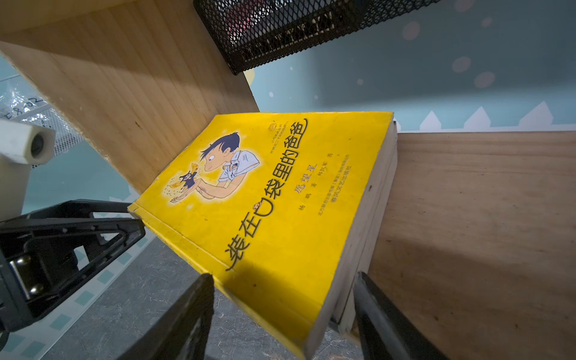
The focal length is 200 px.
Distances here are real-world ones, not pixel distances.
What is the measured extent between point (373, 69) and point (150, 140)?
0.352 m

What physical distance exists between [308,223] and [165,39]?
232mm

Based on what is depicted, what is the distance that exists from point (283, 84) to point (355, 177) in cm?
38.6

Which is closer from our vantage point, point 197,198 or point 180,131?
point 197,198

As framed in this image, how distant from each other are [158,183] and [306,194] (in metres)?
0.166

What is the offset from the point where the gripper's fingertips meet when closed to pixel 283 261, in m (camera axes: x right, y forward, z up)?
(0.002, 0.007, 0.009)

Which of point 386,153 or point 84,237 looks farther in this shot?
point 84,237

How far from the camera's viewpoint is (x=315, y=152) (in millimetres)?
141

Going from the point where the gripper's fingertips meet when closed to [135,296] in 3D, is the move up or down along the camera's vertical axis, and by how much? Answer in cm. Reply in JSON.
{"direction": "down", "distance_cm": 23.0}

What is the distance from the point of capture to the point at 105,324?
45.5cm

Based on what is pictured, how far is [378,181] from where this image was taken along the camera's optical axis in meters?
0.133

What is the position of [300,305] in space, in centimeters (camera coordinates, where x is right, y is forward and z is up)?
(0.8, 8.6, -5.3)

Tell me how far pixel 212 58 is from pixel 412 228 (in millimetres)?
273

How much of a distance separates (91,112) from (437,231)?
0.288m

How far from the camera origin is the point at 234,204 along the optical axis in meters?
0.142

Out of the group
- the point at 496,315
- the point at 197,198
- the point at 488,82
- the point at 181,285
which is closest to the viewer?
the point at 496,315

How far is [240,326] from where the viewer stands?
348 millimetres

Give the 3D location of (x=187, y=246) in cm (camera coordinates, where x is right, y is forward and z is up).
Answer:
(-6.3, 13.2, -4.6)

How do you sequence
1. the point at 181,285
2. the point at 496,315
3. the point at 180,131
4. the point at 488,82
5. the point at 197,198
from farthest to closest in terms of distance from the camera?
the point at 181,285 > the point at 488,82 > the point at 180,131 > the point at 197,198 > the point at 496,315

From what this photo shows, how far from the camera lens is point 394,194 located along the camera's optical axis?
173 millimetres

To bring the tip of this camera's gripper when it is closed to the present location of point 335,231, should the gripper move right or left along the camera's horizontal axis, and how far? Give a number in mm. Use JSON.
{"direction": "right", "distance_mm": 28}

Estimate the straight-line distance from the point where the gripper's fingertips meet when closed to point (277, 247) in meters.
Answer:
0.018

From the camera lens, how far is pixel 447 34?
10.87 inches

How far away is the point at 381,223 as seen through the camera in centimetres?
15.8

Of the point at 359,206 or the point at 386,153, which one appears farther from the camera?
the point at 386,153

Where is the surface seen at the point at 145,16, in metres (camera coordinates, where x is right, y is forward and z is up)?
(-0.134, 0.195, 0.143)

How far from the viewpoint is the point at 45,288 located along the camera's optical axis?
146 mm
